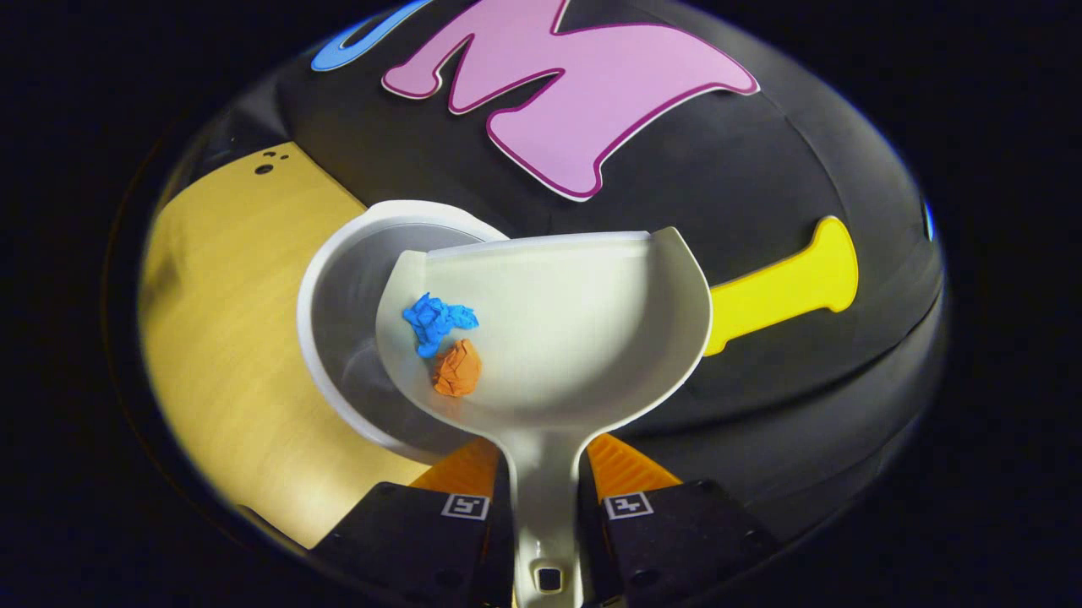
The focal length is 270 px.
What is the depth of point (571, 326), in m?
0.157
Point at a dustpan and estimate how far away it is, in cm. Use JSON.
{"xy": [575, 329], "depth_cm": 15.7}
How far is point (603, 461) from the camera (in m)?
0.097
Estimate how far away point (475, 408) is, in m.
0.137
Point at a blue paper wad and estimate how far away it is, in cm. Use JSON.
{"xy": [438, 321], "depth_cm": 15.4}
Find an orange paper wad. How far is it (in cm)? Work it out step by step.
Location: (457, 368)
Endpoints: (436, 364), (480, 372)
Apparent span = √((480 - 436)² + (372 - 364)²) = 45 px
Actual span ≈ 2.6 cm
Distance = focal length × actual span / apparent span = 270 × 2.6 / 45 = 15.6 cm
